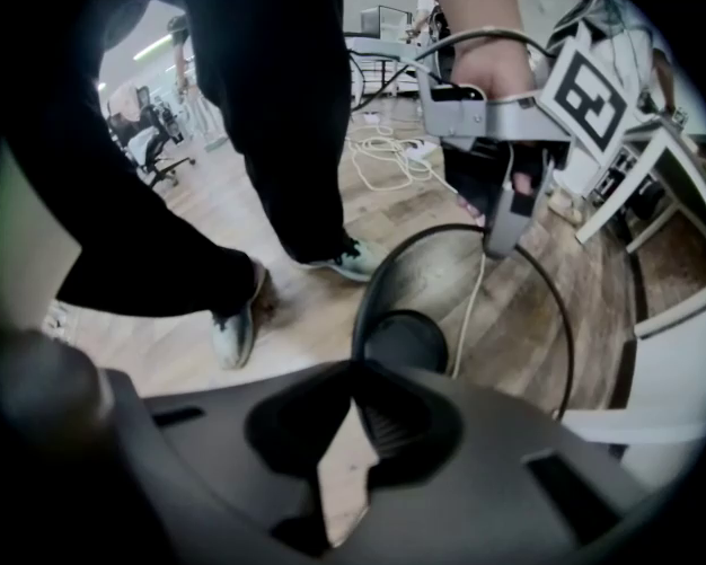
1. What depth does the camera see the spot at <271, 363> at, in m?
0.361 m.
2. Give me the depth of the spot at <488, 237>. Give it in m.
0.132 m.
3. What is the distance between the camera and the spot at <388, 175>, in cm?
64.8 cm.
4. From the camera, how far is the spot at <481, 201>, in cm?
14.0 cm.
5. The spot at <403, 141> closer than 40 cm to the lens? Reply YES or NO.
NO.
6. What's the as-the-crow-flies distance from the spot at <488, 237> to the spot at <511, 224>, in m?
0.026 m.
